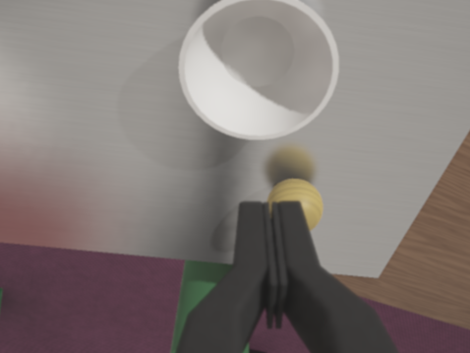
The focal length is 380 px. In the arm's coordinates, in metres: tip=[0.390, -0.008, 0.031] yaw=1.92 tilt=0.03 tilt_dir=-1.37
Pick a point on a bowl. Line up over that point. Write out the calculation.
Bowl: pixel (259, 65)
Going straight down, the gripper lands at: (260, 59)
Gap right in the image: about 0.000 m
Gap up in the image: about -0.004 m
Image right, in the arm's axes = (cos(yaw), sin(yaw)) = (cos(1.92), sin(1.92)) = (-0.342, 0.940)
Image up, in the arm's axes = (-sin(yaw), cos(yaw)) = (-0.940, -0.342)
Move = gap right * image right + gap up * image up = 0.000 * (-0.342, 0.940) + (-0.004) * (-0.940, -0.342) = (0.004, 0.001) m
Target = tip + move = (0.390, -0.008) + (0.004, 0.001) = (0.394, -0.007) m
Distance to move = sqrt(0.004^2 + 0.001^2) = 0.004 m
Lined up before moving (within 0.02 m)? 0.004 < 0.02, so yes
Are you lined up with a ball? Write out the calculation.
Ball: pixel (302, 195)
Going straight down, the gripper lands at: (260, 59)
Gap right in the image: about 0.031 m
Gap up in the image: about -0.085 m
Image right, in the arm's axes = (cos(yaw), sin(yaw)) = (cos(1.92), sin(1.92)) = (-0.342, 0.940)
Image up, in the arm's axes = (-sin(yaw), cos(yaw)) = (-0.940, -0.342)
Move = gap right * image right + gap up * image up = 0.031 * (-0.342, 0.940) + (-0.085) * (-0.940, -0.342) = (0.069, 0.058) m
Target = tip + move = (0.390, -0.008) + (0.069, 0.058) = (0.459, 0.050) m
Distance to move = sqrt(0.069^2 + 0.058^2) = 0.090 m
Lined up (within 0.02 m)? 0.090 >= 0.02, so no
